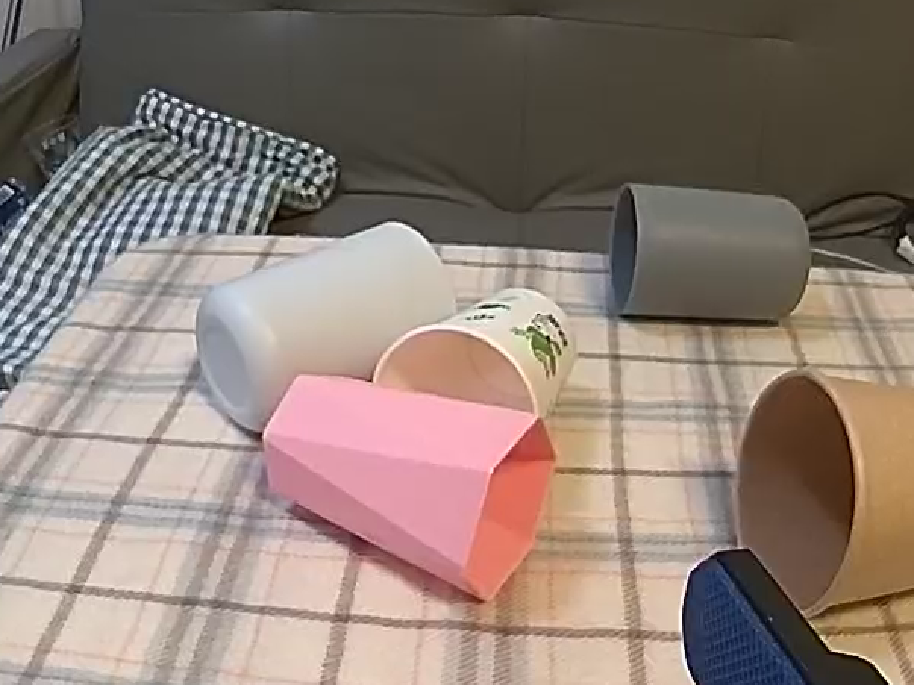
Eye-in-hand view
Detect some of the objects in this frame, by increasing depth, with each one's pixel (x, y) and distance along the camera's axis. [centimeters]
white plastic cup: [514, 347]; 35.5 cm
white plastic cup: [335, 308]; 39.7 cm
gray cup: [690, 253]; 46.0 cm

